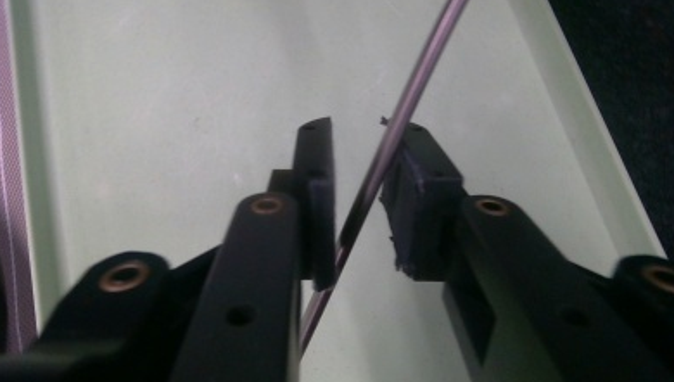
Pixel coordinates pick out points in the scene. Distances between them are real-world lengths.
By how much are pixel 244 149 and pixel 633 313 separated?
6.36 inches

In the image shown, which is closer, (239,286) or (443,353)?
(239,286)

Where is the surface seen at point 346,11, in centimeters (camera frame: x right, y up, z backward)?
(0.5, 9.3, -19.2)

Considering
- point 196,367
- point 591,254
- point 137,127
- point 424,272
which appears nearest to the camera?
point 196,367

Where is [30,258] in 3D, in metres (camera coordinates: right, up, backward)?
(-0.150, -0.033, -0.180)

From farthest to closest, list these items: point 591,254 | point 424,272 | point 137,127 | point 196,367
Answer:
point 137,127, point 591,254, point 424,272, point 196,367

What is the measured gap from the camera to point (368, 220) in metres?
0.173

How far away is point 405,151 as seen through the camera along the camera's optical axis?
89 mm

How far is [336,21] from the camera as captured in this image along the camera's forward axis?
0.192 m

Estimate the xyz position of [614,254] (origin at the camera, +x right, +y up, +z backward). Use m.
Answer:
(0.116, -0.027, -0.157)

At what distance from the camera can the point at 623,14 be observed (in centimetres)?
16.8

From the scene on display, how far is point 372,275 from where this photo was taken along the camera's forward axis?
0.551 feet

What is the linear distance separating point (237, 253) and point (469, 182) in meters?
0.131

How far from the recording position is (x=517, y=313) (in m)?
0.056

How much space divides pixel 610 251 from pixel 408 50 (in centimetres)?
12.6

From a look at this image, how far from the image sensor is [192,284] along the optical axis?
7.1 centimetres

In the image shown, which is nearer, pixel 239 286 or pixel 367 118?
pixel 239 286

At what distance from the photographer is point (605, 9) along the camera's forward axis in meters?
0.170

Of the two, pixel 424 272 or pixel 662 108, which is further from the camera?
pixel 662 108

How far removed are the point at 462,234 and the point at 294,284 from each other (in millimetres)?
37

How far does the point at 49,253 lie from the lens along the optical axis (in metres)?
0.184

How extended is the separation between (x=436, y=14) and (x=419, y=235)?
0.144 meters

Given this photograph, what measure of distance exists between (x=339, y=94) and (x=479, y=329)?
0.455 ft
